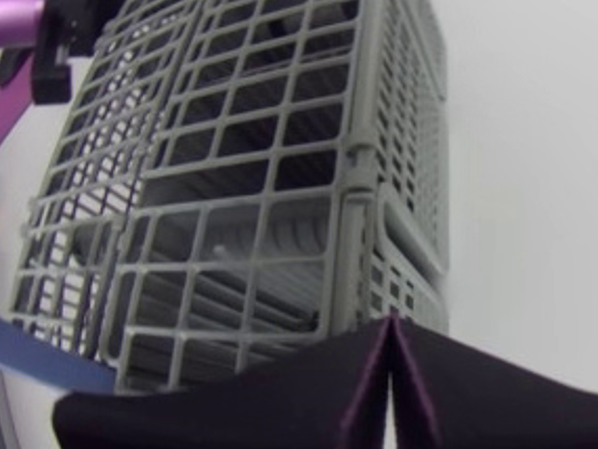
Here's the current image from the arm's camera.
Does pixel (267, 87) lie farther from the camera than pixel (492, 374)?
yep

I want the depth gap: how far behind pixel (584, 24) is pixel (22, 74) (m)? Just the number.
0.410

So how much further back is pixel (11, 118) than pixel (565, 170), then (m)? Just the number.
0.374

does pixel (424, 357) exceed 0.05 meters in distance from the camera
yep

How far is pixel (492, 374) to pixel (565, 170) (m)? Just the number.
0.175

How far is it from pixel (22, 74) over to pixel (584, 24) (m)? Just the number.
0.741

